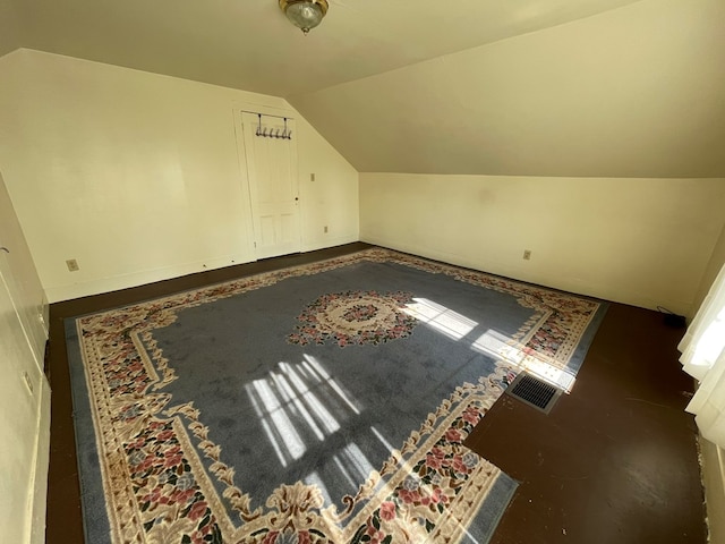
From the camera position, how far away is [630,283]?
314 centimetres

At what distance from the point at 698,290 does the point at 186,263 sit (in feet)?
18.1

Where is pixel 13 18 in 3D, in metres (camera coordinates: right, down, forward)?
(-2.39, -1.73, 2.05)

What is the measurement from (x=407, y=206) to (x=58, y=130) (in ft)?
13.8

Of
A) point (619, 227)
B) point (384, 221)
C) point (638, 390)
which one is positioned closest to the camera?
point (638, 390)

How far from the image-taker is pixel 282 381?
203 centimetres

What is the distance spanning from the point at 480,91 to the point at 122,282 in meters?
4.29

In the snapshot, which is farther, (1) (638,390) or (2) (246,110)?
(2) (246,110)

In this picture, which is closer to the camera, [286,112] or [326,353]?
[326,353]

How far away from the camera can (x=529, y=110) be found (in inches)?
106

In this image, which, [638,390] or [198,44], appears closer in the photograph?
[638,390]

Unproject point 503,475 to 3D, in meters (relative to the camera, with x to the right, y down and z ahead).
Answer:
(0.67, 0.97, 1.43)

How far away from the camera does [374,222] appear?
18.2 ft

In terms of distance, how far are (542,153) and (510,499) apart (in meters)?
3.15

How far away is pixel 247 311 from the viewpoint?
2965mm

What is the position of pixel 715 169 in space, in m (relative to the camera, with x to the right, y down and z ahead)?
(2.93, -0.85, 2.49)

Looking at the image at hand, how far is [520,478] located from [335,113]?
4221 mm

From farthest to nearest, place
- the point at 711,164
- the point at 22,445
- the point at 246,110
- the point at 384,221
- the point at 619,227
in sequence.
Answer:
the point at 384,221 > the point at 246,110 > the point at 619,227 > the point at 711,164 > the point at 22,445

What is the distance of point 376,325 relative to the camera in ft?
8.99

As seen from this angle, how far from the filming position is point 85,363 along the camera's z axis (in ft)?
7.16

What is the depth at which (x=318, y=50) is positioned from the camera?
2.57m

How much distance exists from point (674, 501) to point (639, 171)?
2778 mm

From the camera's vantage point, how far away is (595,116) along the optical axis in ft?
8.05
